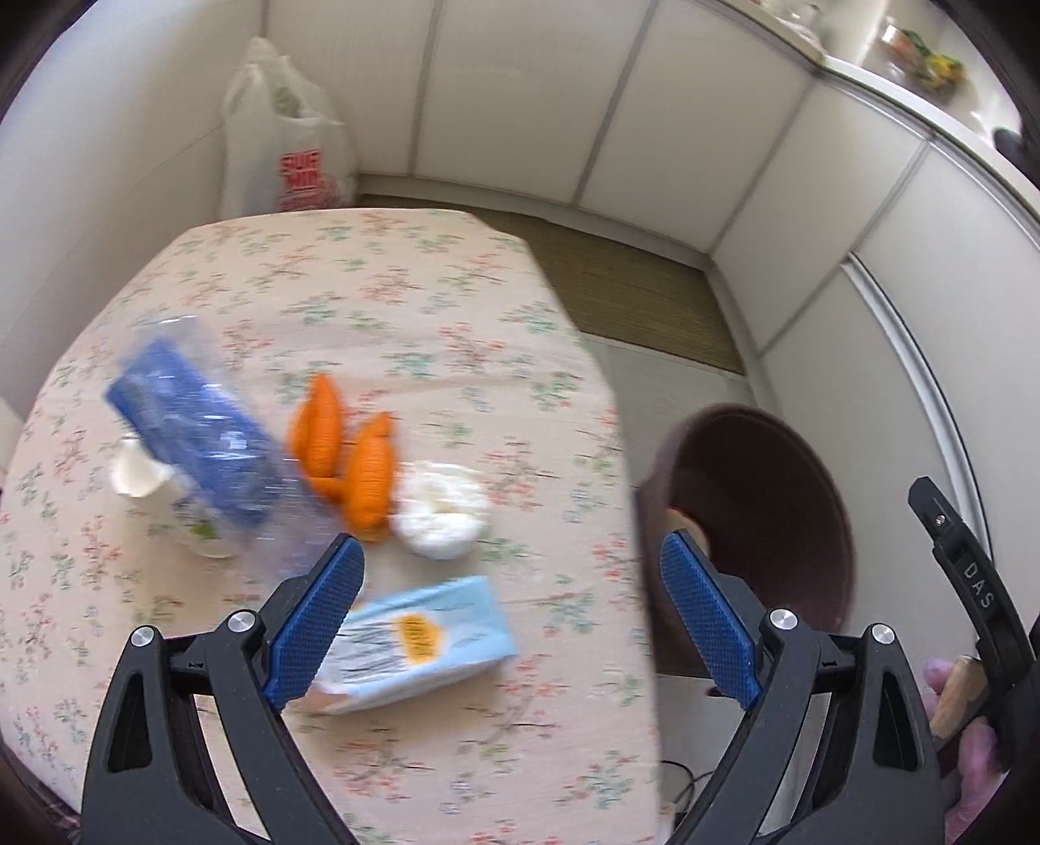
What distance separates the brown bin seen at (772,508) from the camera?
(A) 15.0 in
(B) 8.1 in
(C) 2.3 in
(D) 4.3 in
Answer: (A) 15.0 in
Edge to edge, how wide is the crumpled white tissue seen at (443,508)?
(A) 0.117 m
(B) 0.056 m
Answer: (B) 0.056 m
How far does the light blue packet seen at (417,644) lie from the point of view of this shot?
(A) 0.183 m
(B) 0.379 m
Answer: (A) 0.183 m
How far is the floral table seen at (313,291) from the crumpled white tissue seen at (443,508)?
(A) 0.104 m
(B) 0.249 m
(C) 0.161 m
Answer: (B) 0.249 m
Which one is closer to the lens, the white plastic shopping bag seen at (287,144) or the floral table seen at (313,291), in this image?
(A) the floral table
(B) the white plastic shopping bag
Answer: (A) the floral table
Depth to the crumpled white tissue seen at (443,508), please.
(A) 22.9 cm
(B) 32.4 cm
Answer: (A) 22.9 cm
